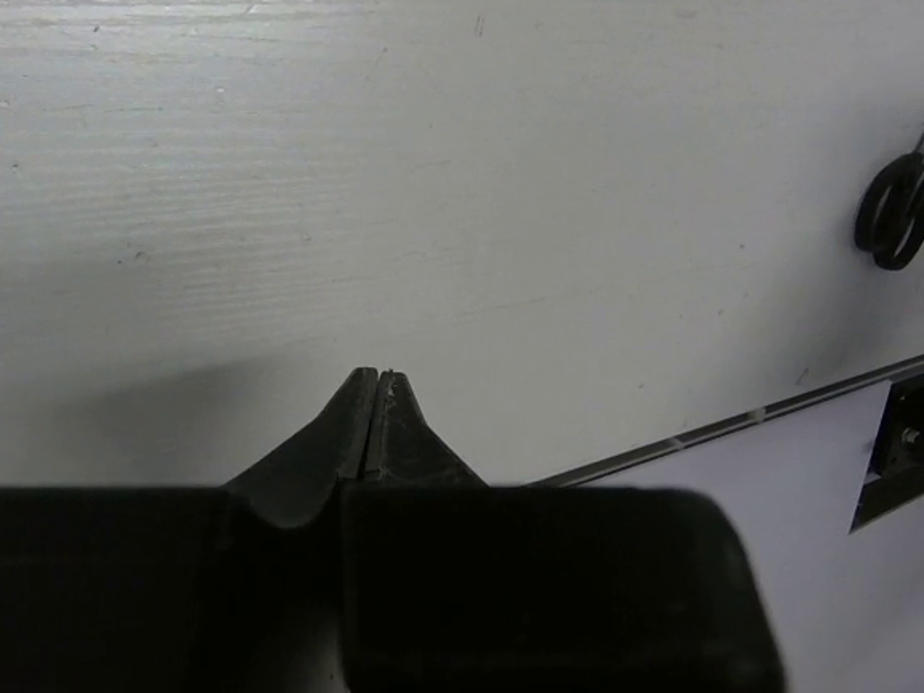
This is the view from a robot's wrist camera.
Q: Tell me the sideways distance I'd have to cover to line up with the scissors at (892, 207). I need it in inches.
A: right 11.2
Q: Give the depth of the scissors at (892, 207) relative to the camera. I need it in inches.
A: 14.0
